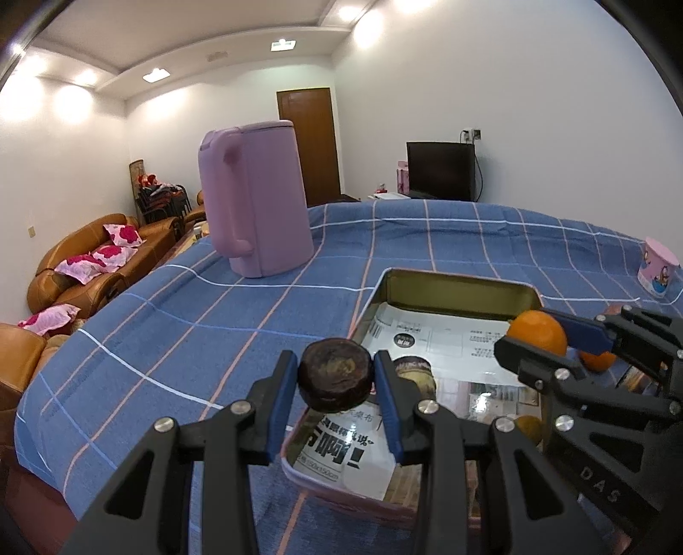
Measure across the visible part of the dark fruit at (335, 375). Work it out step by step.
Actual size ≈ 3.5 cm
Opposite edges: (335, 337), (335, 413)
Apparent size = 413 − 337 = 76 px
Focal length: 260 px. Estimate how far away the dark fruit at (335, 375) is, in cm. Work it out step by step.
Depth = focal length × actual size ÷ apparent size = 260 × 3.5 ÷ 76 = 12.0 cm
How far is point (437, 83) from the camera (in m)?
1.410
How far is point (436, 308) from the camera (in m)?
0.246
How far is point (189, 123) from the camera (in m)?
3.021
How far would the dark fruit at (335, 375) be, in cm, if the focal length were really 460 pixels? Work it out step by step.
Depth = focal length × actual size ÷ apparent size = 460 × 3.5 ÷ 76 = 21.2 cm
